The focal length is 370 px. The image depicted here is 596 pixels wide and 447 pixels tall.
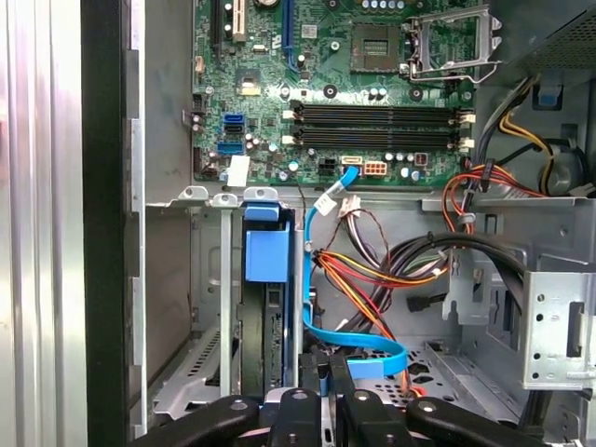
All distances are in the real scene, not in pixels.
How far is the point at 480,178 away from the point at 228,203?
205 millimetres

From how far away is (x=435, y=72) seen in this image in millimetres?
314

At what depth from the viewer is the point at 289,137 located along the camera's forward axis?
30.5 cm

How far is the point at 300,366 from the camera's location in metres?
0.148

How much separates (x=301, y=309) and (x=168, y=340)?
0.405 feet

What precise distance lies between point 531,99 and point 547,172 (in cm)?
8.3

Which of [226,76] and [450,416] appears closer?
[450,416]

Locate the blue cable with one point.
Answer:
[307, 270]

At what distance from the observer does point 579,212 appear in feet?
0.634

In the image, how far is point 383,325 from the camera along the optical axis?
27.4 centimetres

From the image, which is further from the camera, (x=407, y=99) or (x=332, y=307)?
(x=332, y=307)

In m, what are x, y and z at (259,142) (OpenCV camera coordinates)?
(-0.034, -0.076, 0.322)

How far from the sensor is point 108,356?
0.574 feet

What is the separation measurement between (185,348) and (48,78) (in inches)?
11.00

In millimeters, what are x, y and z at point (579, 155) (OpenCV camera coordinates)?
(251, -65, 325)

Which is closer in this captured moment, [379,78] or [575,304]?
[575,304]

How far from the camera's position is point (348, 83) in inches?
12.61

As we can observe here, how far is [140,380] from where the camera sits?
0.183 metres
